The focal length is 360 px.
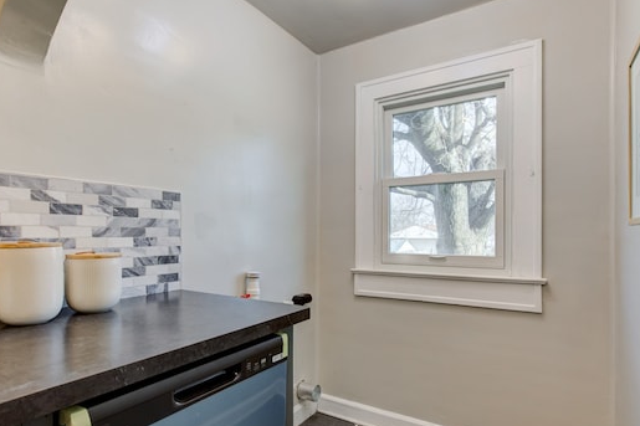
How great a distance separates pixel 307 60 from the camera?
2352 millimetres

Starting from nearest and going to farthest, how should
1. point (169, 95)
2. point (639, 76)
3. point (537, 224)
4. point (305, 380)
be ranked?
1. point (639, 76)
2. point (169, 95)
3. point (537, 224)
4. point (305, 380)

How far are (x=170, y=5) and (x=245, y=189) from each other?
813mm

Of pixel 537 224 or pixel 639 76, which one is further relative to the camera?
pixel 537 224

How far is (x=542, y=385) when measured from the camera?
1732 millimetres

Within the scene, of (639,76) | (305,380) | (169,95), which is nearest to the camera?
(639,76)

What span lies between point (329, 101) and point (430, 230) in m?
1.04

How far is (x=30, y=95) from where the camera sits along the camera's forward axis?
103cm

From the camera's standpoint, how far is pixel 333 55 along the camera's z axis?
2400 millimetres

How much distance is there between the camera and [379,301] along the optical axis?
84.3 inches

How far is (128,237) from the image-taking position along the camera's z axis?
1.24m

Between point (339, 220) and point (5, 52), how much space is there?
172 centimetres

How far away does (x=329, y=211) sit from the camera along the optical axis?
7.71 feet

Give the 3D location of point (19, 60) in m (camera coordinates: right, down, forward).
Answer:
(-0.85, -0.43, 1.01)

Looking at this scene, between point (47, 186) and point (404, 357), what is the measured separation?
186 cm

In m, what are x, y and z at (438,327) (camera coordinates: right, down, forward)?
(0.64, 0.62, 1.97)

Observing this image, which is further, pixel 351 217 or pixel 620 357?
pixel 351 217

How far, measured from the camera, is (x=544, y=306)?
5.72 feet

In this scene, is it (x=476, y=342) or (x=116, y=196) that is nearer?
(x=116, y=196)

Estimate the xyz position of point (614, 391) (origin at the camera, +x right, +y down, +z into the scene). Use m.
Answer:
(1.27, 0.78, 1.60)

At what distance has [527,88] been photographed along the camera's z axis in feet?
6.00

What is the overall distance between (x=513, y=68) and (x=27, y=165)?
6.72 ft

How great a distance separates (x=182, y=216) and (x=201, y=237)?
14cm
